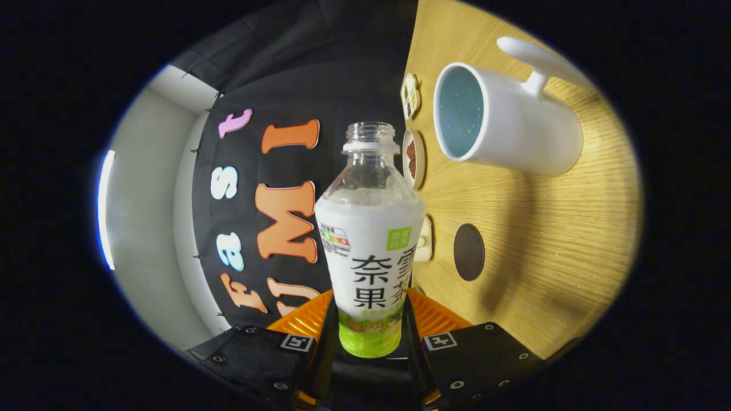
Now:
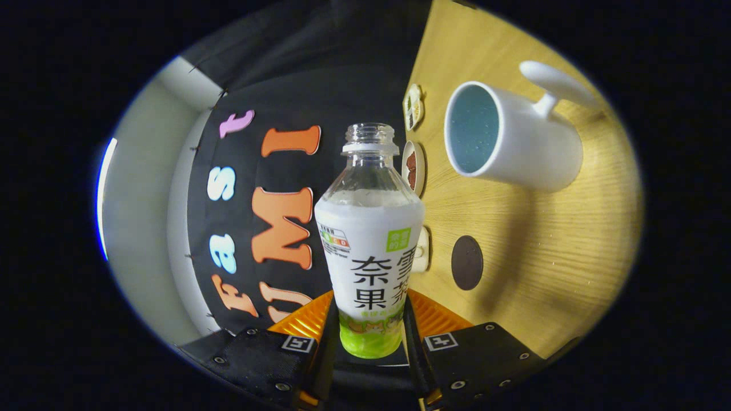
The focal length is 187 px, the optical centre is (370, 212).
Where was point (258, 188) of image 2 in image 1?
[260, 185]
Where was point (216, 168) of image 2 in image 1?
[218, 167]
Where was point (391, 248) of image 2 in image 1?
moved
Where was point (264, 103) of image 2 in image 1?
[261, 101]
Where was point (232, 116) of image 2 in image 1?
[230, 116]
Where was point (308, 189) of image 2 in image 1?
[310, 183]
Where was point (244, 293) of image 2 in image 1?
[252, 290]
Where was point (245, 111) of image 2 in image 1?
[242, 110]
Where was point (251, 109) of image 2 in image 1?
[248, 108]
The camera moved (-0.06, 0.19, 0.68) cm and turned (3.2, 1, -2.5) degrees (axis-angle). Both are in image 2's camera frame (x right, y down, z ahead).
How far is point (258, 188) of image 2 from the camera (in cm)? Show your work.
Same point in image 1: (260, 185)
Lens distortion: too large to triangulate
Depth by eye ~ 71.1 cm
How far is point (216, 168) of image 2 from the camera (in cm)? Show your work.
Same point in image 1: (218, 167)
Lens distortion: too large to triangulate
Depth by eye ~ 76.3 cm
